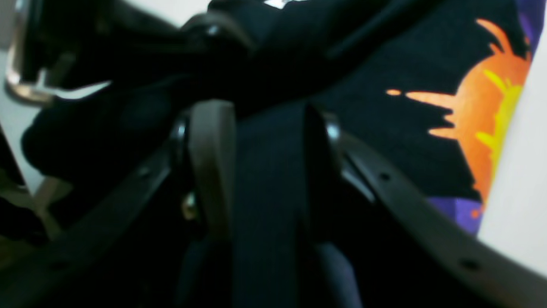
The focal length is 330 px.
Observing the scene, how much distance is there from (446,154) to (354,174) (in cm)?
6.3

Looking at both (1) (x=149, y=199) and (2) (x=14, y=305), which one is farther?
(1) (x=149, y=199)

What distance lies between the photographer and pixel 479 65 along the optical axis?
0.140 m

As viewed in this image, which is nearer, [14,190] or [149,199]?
[149,199]

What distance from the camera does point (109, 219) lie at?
6.7 centimetres

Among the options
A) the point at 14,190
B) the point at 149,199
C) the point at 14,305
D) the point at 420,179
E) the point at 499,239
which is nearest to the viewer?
the point at 14,305

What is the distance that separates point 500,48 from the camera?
143 mm

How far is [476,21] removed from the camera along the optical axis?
0.149 meters

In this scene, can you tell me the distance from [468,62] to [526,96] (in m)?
0.083

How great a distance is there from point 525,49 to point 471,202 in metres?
0.082

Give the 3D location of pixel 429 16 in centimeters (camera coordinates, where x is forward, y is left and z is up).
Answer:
(15.7, -7.5, 6.6)

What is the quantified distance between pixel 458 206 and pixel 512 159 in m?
0.087

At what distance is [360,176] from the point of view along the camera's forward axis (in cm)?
8.2

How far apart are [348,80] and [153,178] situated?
11.4cm

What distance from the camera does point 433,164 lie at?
4.93 inches

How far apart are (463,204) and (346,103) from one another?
65 millimetres

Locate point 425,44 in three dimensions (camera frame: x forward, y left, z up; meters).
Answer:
(0.151, -0.070, 0.050)

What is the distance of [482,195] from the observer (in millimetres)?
125

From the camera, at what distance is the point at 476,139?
5.03 inches

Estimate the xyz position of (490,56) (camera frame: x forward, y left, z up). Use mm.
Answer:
(141, -94, 42)

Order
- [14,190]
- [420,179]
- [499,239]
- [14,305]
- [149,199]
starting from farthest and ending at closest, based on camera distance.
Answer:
1. [14,190]
2. [499,239]
3. [420,179]
4. [149,199]
5. [14,305]

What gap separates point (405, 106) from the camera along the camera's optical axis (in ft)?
0.458

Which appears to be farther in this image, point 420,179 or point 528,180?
point 528,180
